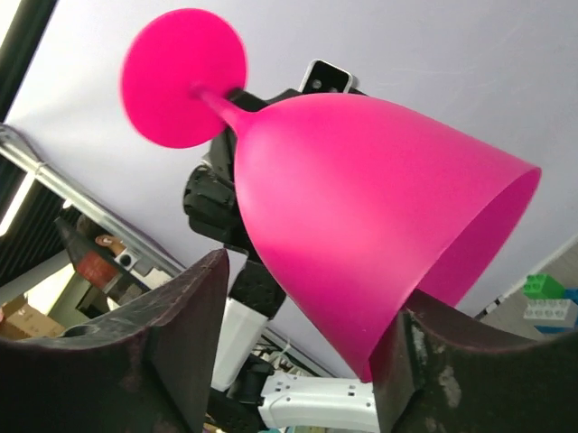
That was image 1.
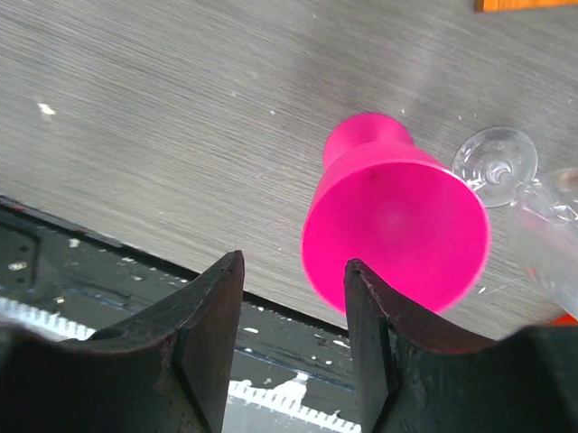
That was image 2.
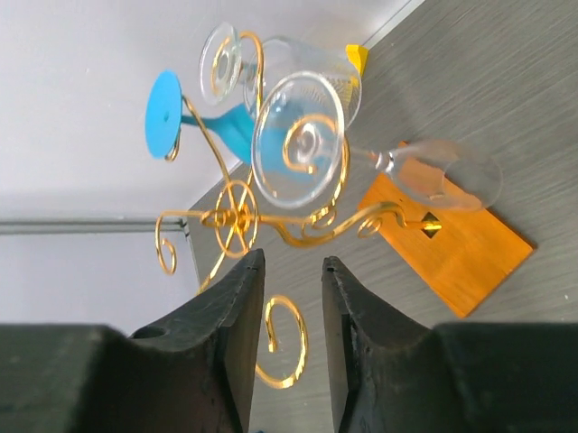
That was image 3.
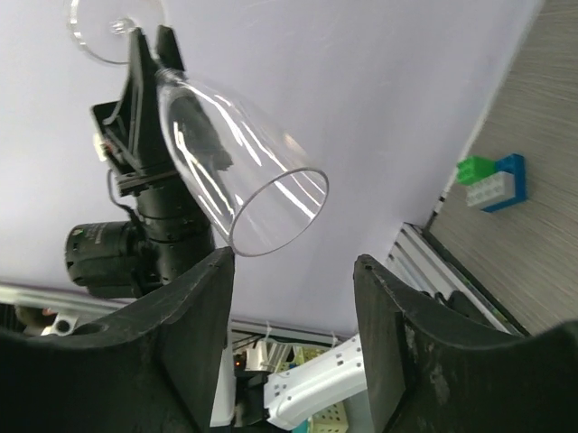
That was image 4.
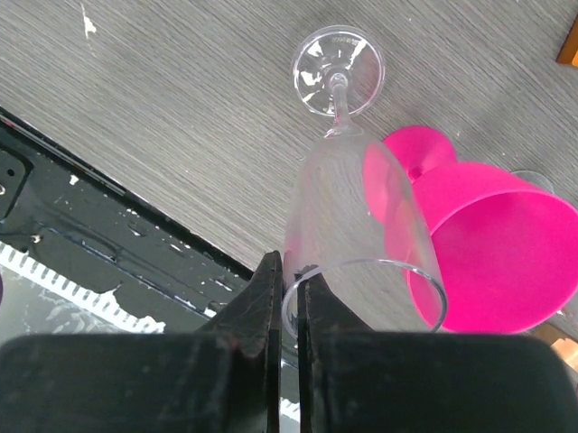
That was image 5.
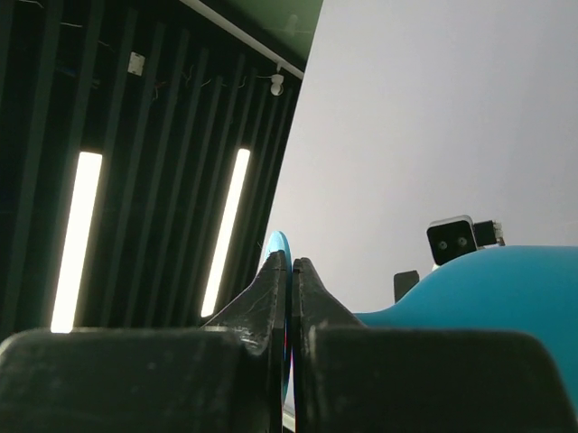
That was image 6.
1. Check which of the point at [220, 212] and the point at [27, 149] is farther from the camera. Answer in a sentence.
Of the pair the point at [220, 212] and the point at [27, 149], the one farther out is the point at [220, 212].
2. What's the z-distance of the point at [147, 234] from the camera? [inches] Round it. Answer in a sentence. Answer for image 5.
Relative to the camera, the point at [147, 234] sits at a depth of 14 inches.
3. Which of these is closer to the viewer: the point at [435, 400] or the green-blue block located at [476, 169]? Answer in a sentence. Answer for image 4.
Looking at the point at [435, 400] and the green-blue block located at [476, 169], what sits nearer the lens is the point at [435, 400].
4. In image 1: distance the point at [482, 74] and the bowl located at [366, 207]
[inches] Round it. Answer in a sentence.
In the real scene, the point at [482, 74] and the bowl located at [366, 207] are separated by 25 inches, point to point.
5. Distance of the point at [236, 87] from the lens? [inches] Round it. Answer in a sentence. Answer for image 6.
Seen from the camera, the point at [236, 87] lies at a depth of 85 inches.
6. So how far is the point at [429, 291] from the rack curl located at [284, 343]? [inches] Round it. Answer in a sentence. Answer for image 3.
The Euclidean distance from the point at [429, 291] to the rack curl located at [284, 343] measures 13 inches.
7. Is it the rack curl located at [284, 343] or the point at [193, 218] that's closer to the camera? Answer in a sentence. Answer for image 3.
The rack curl located at [284, 343] and the point at [193, 218] differ in depth, and the closer of them is the rack curl located at [284, 343].
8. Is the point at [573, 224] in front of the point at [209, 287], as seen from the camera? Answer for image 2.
No
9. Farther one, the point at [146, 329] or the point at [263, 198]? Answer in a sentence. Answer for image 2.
In terms of distance to the camera, between the point at [146, 329] and the point at [263, 198] the larger belongs to the point at [263, 198].
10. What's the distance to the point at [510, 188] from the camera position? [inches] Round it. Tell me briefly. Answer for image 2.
The point at [510, 188] sits 13 inches from the camera.
